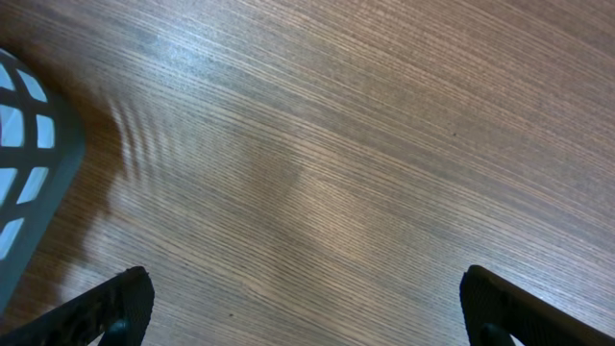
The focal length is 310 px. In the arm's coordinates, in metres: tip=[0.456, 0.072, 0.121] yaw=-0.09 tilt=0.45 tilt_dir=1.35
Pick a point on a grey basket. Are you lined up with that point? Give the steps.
Grey basket: pixel (41, 130)
Where the gripper would land: (295, 218)
Offset right in the picture: about -0.135 m
Offset up in the picture: about 0.055 m
Picture right, in the arm's axes = (cos(yaw), sin(yaw)) = (cos(-0.09), sin(-0.09)) = (0.996, -0.090)
Picture up, in the arm's axes = (-sin(yaw), cos(yaw)) = (0.090, 0.996)
Move = offset right * picture right + offset up * picture up = -0.135 * (0.996, -0.090) + 0.055 * (0.090, 0.996) = (-0.130, 0.067) m
Goal = tip + move = (0.456, 0.072) + (-0.130, 0.067) = (0.326, 0.139) m
Length of the move = sqrt((-0.130)^2 + 0.067^2) = 0.146 m
Lined up (within 0.02 m)? 0.146 >= 0.02, so no
